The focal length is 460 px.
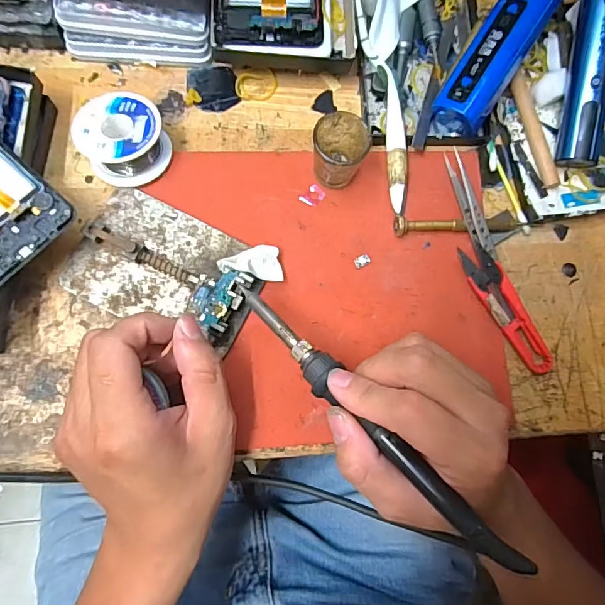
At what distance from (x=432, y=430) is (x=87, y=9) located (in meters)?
0.33

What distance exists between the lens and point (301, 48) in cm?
31.7

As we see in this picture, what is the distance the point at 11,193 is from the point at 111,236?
0.06m

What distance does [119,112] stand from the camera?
30.4cm

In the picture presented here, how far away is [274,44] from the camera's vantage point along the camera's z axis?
0.32 metres

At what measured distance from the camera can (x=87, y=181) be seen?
324 mm

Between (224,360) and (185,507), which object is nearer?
(185,507)

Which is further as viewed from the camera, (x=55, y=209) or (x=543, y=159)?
(x=543, y=159)

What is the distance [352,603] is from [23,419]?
309mm

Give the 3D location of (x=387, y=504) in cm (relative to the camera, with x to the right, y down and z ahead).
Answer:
(4.5, 10.5, 24.0)

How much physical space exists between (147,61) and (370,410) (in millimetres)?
290

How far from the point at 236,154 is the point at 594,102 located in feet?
0.85

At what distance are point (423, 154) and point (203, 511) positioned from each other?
0.917ft

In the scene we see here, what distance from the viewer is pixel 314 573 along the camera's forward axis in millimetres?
430

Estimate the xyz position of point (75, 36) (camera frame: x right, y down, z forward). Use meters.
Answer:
(-0.156, -0.184, 0.325)

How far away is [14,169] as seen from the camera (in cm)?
27.8

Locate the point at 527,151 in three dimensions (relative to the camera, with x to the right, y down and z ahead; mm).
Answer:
(175, -118, 348)

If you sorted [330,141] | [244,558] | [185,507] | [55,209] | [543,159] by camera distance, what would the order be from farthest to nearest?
1. [244,558]
2. [543,159]
3. [330,141]
4. [55,209]
5. [185,507]

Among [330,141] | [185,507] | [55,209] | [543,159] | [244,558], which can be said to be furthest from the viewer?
[244,558]

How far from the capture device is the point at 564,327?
328 millimetres

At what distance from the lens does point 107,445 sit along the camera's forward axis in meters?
0.22

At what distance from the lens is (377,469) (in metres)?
0.24

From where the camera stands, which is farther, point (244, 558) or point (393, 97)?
point (244, 558)
